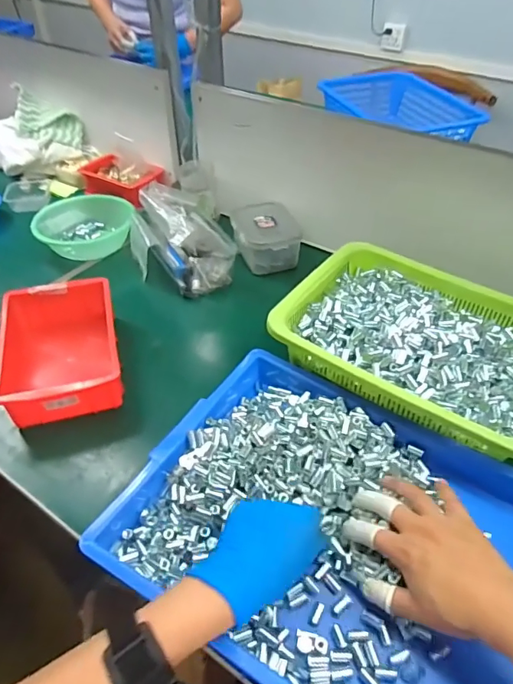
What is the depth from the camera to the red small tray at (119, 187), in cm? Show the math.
Opposite edges: (88, 162), (165, 183)
Real size across the view ≈ 15.7 cm
Size in pixels = √((165 - 88)² + (183 - 162)²) = 80 px
Focal length ≈ 470 px
Depth = focal length · real size / size in pixels = 470 · 15.7 / 80 = 92.2 cm
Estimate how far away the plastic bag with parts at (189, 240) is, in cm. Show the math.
Opposite edges: (183, 192), (183, 296)
Real size across the view ≈ 16.6 cm
Size in pixels = 296 - 192 = 104 px
Depth = focal length · real size / size in pixels = 470 · 16.6 / 104 = 75.0 cm
